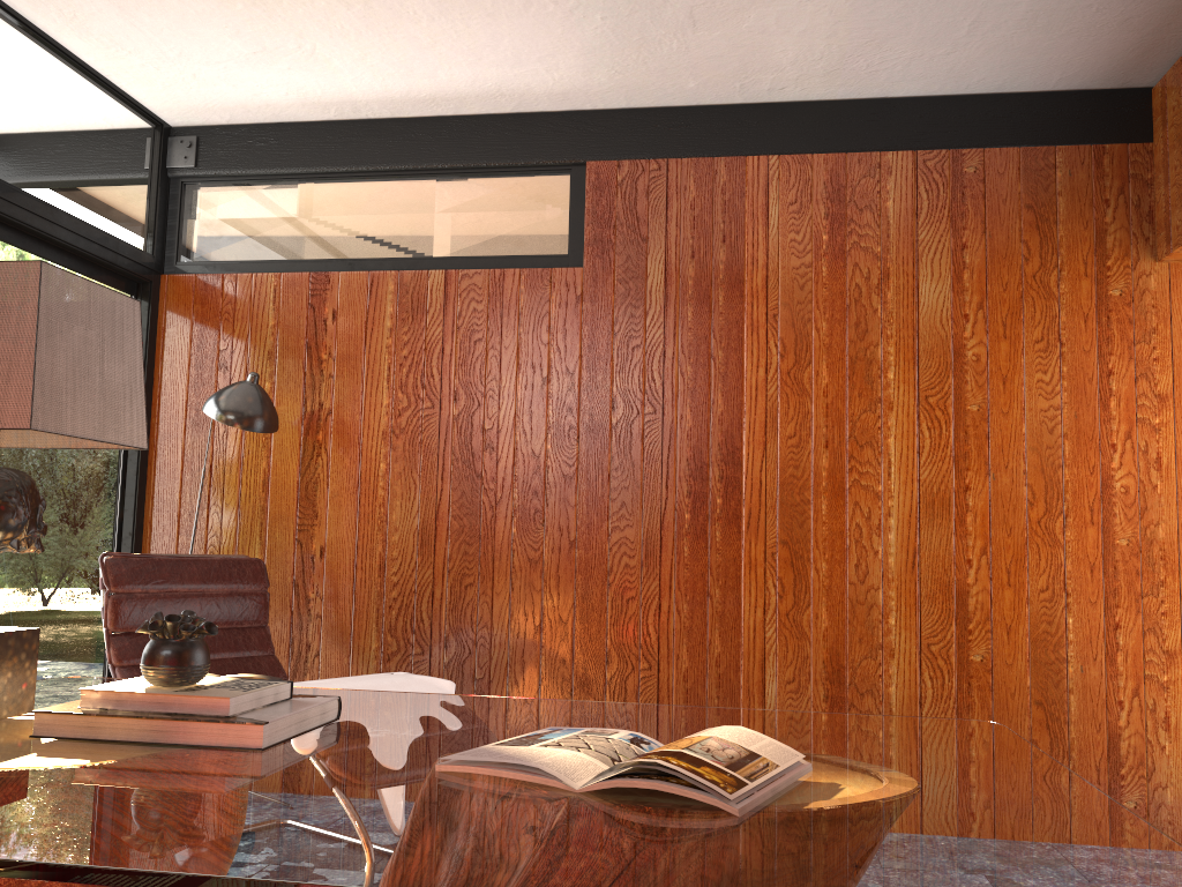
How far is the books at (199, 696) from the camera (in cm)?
160.7
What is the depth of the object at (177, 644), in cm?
160.2
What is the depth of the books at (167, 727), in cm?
162.0
